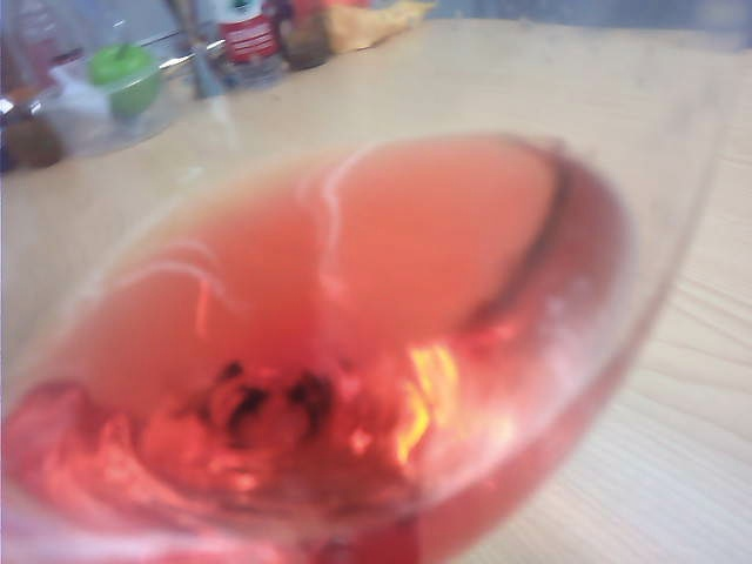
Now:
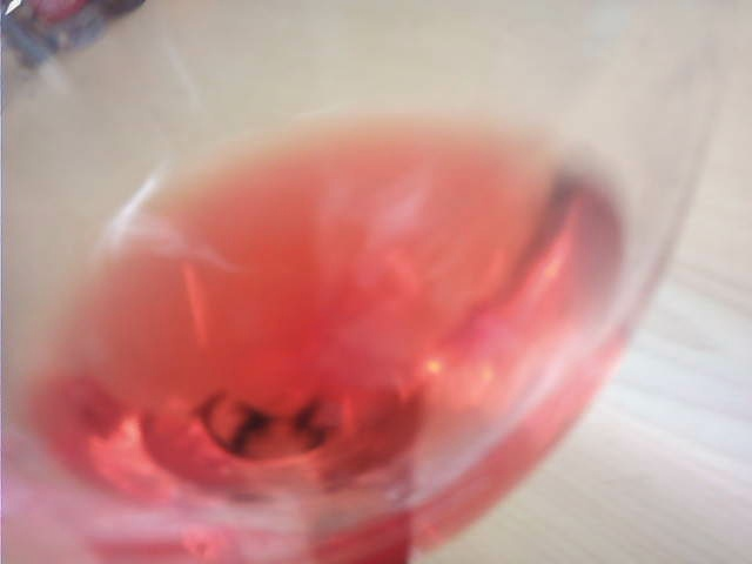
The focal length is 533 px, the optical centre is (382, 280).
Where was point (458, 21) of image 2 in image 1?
[652, 116]
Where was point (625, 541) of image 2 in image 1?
out of view
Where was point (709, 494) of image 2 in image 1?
out of view
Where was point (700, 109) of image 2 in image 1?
out of view
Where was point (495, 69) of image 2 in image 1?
[703, 162]
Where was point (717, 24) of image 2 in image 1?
out of view
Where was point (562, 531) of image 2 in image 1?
out of view
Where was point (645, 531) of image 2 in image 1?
out of view
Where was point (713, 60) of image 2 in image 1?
out of view
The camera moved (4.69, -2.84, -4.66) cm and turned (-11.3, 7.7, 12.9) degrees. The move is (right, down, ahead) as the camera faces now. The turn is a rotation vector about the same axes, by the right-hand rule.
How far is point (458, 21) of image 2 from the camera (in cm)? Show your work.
Match in image 1: (652, 116)
Lens distortion: small
Corrected for the turn = (652, 116) rotated by (11.3, -7.7, -12.9) degrees = (532, -47)
Disparity in x = 532 − 458 = 74 px
Pixels from centre = 532 − 382 = 150 px
Depth = (focal length × move right − pixels from centre × move ahead) / disparity = (533 × 4.69 − 150 × (-4.66)) / 74 = (2499.77 − (-699)) / 74 = 3198.77 / 74 = 43.2 cm
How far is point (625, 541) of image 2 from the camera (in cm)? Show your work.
Match in image 1: out of view, so can't triangulate
Depth by eye ≈ 17.7 cm
